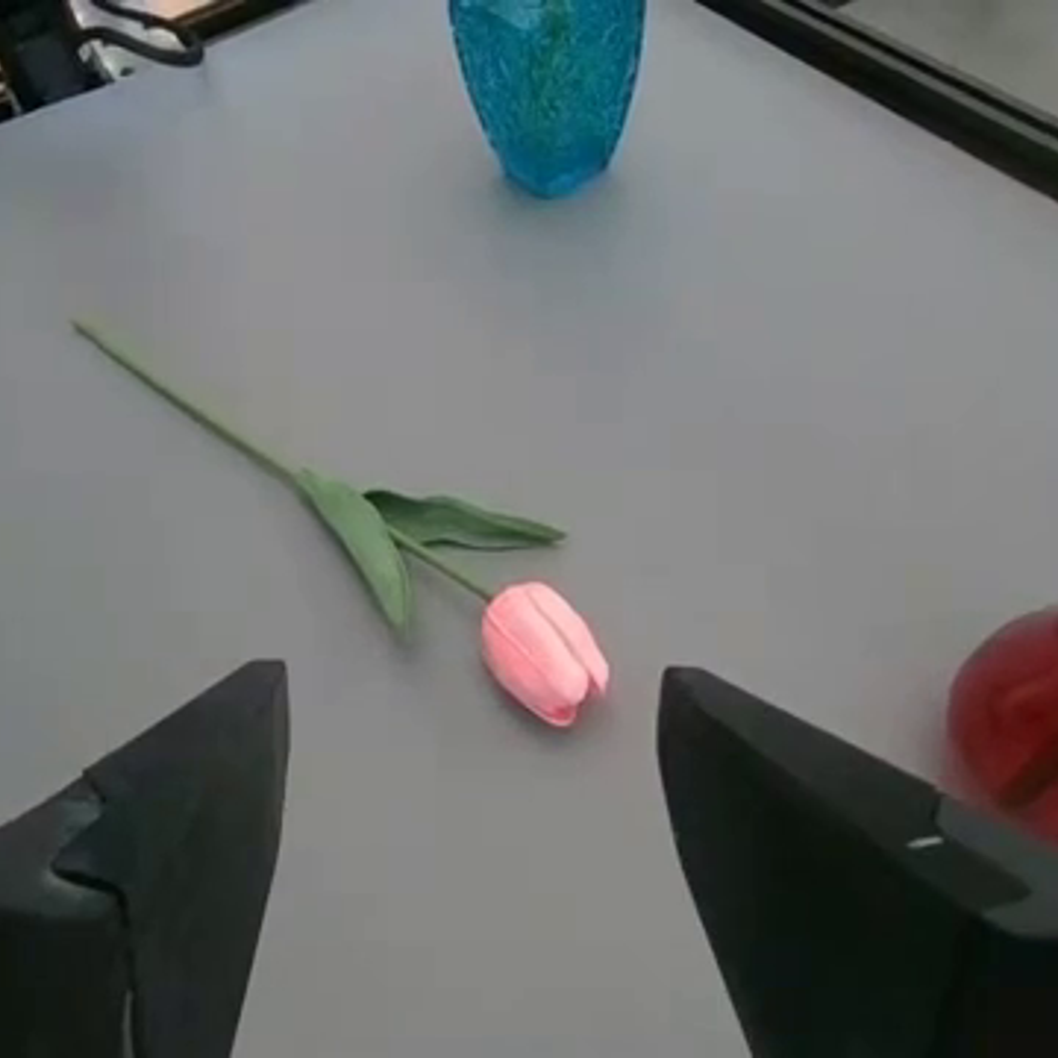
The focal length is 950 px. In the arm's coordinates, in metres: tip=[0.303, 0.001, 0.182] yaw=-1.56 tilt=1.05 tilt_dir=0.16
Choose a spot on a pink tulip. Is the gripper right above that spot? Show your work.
Pink tulip: at (542, 650)
Spot straight below the gripper: (611, 1028)
Error right in the picture: about -0.005 m
Error up in the picture: about 0.102 m
Picture right, in the arm's axes = (cos(yaw), sin(yaw)) = (cos(-1.56), sin(-1.56)) = (0.011, -1.000)
Picture up, in the arm's axes = (-sin(yaw), cos(yaw)) = (1.000, 0.011)
Move = error right * picture right + error up * picture up = -0.005 * (0.011, -1.000) + 0.102 * (1.000, 0.011) = (0.102, 0.006) m
Target = tip + move = (0.303, 0.001) + (0.102, 0.006) = (0.405, 0.007) m
Length of the move = sqrt(0.102^2 + 0.006^2) = 0.102 m
Lined up (within 0.02 m)? 0.102 >= 0.02, so no
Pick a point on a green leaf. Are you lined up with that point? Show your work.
Green leaf: at (351, 518)
Spot straight below the gripper: (611, 1028)
Error right in the picture: about -0.071 m
Error up in the picture: about 0.175 m
Picture right, in the arm's axes = (cos(yaw), sin(yaw)) = (cos(-1.56), sin(-1.56)) = (0.011, -1.000)
Picture up, in the arm's axes = (-sin(yaw), cos(yaw)) = (1.000, 0.011)
Move = error right * picture right + error up * picture up = -0.071 * (0.011, -1.000) + 0.175 * (1.000, 0.011) = (0.174, 0.073) m
Target = tip + move = (0.303, 0.001) + (0.174, 0.073) = (0.477, 0.074) m
Length of the move = sqrt(0.174^2 + 0.073^2) = 0.189 m
Lined up (within 0.02 m)? 0.189 >= 0.02, so no
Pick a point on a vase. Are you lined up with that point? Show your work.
Vase: at (548, 48)
Spot straight below the gripper: (611, 1028)
Error right in the picture: about 0.031 m, ignoring height (the point only appears left of the landing spot because of the viewpoint)
Error up in the picture: about 0.360 m
Picture right, in the arm's axes = (cos(yaw), sin(yaw)) = (cos(-1.56), sin(-1.56)) = (0.011, -1.000)
Picture up, in the arm's axes = (-sin(yaw), cos(yaw)) = (1.000, 0.011)
Move = error right * picture right + error up * picture up = 0.031 * (0.011, -1.000) + 0.360 * (1.000, 0.011) = (0.360, -0.027) m
Target = tip + move = (0.303, 0.001) + (0.360, -0.027) = (0.663, -0.026) m
Length of the move = sqrt(0.360^2 + (-0.027)^2) = 0.361 m
Lined up (within 0.02 m)? 0.361 >= 0.02, so no
